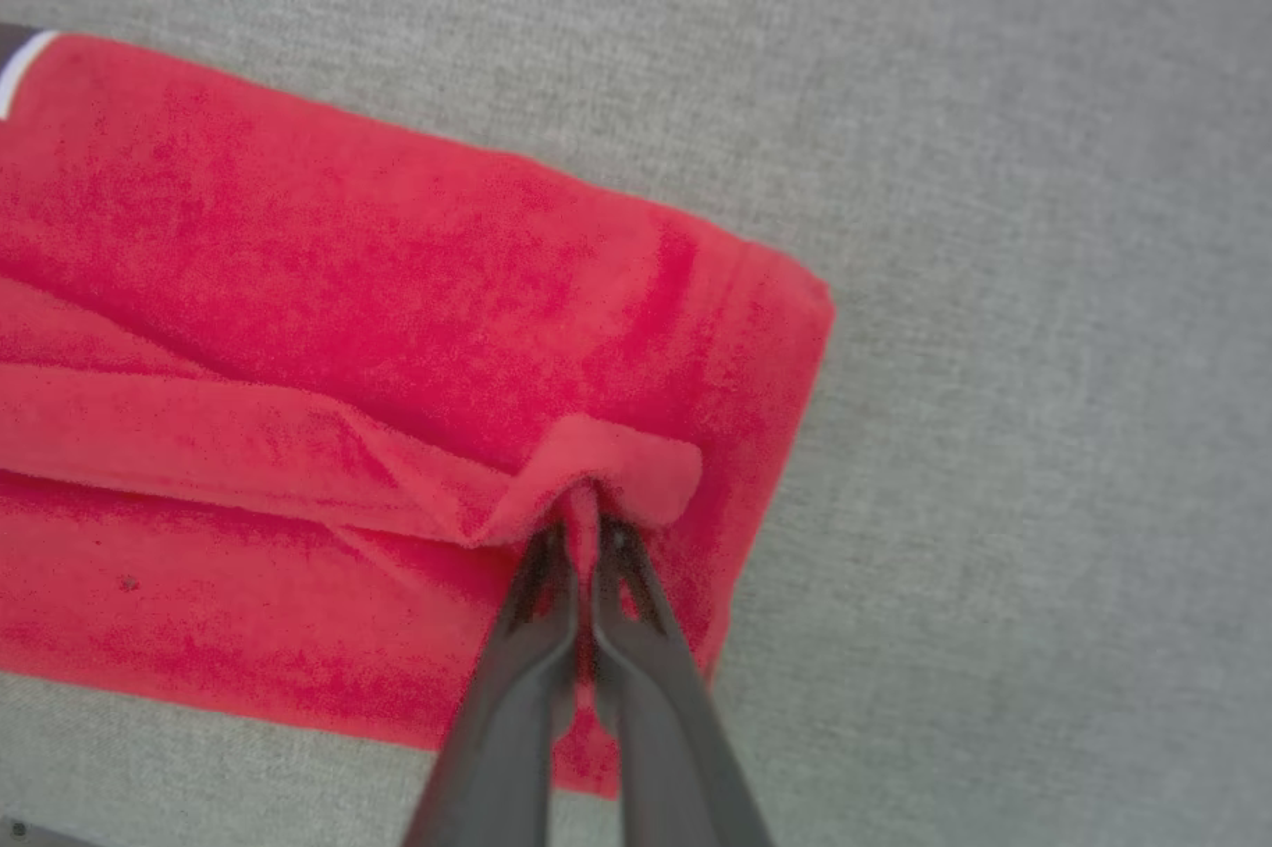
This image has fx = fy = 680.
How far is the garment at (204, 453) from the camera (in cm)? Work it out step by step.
True size ≈ 12.3 cm
Edges: (157, 697), (275, 94)
Size in the image = sqrt((275 - 157)^2 + (697 - 94)^2) = 614 px
Distance = focal length * true size / size in the image = 680 * 12.3 / 614 = 13.6 cm
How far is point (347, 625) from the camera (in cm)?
13.8
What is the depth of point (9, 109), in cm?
11.9
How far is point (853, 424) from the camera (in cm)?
13.6
